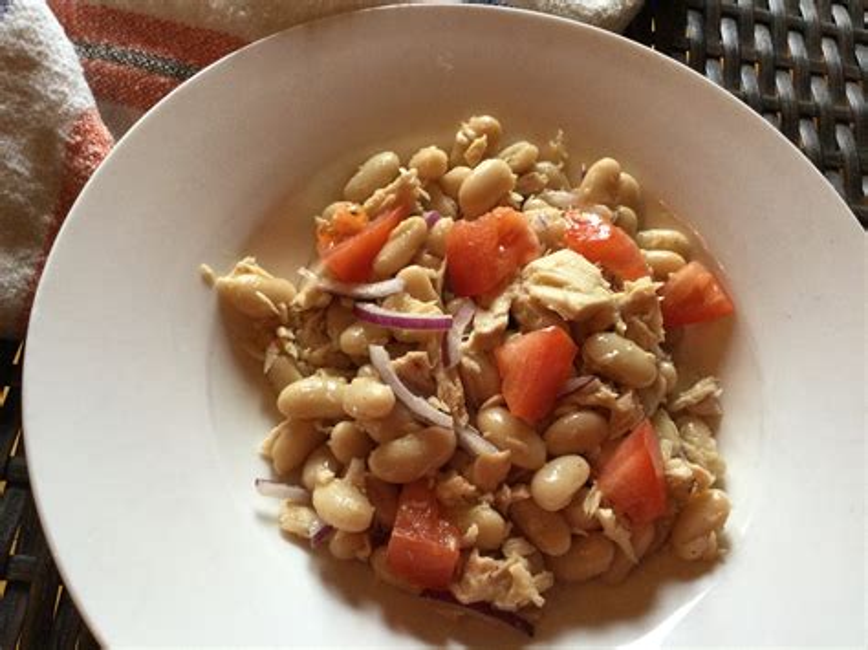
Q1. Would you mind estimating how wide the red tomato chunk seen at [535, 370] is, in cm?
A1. Approximately 1.6 cm

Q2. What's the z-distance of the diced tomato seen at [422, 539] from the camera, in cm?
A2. Approximately 33.6 cm

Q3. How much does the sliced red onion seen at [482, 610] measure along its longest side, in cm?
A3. Approximately 2.6 cm

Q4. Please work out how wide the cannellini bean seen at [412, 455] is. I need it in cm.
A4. Approximately 0.9 cm

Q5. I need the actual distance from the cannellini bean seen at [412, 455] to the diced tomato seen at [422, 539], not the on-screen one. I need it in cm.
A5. Approximately 1.8 cm

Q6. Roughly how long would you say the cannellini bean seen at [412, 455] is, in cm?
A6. Approximately 1.9 cm

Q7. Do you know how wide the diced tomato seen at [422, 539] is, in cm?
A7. Approximately 1.6 cm

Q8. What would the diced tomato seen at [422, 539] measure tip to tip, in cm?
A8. Approximately 2.3 cm

